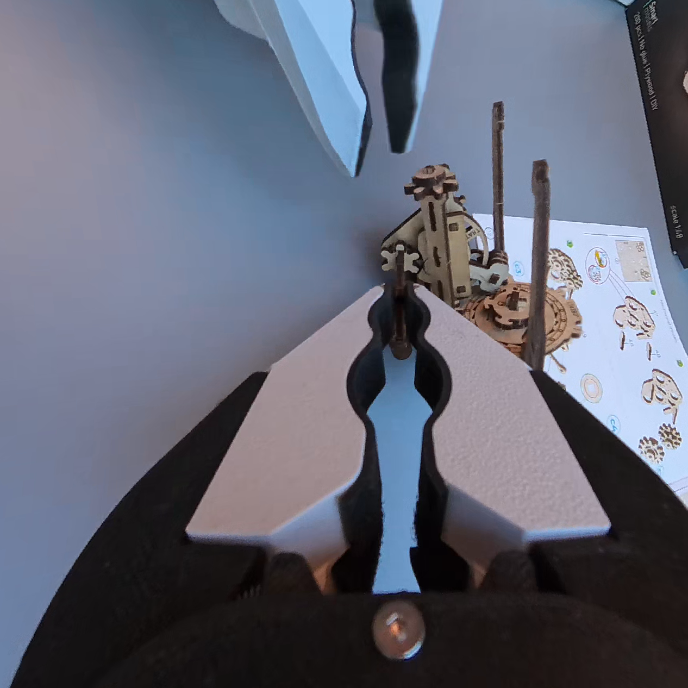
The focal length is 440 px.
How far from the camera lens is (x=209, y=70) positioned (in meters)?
0.173

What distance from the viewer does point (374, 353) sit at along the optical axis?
0.104 meters

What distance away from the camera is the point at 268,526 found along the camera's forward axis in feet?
0.225

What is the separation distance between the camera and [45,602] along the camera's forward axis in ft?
0.446

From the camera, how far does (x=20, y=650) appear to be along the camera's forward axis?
0.133 meters

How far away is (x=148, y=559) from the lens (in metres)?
0.067

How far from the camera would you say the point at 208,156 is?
0.551 ft

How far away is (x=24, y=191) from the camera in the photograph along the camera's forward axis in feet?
0.486

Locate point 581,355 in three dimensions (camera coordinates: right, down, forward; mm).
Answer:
(125, 5, 211)

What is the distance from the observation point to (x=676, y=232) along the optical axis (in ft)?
0.835

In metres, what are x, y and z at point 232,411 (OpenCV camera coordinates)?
(-0.020, 0.013, 0.090)

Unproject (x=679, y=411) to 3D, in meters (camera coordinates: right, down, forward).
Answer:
(0.192, 0.038, 0.225)

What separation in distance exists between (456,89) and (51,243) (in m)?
0.191

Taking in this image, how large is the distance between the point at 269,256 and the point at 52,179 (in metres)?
0.069
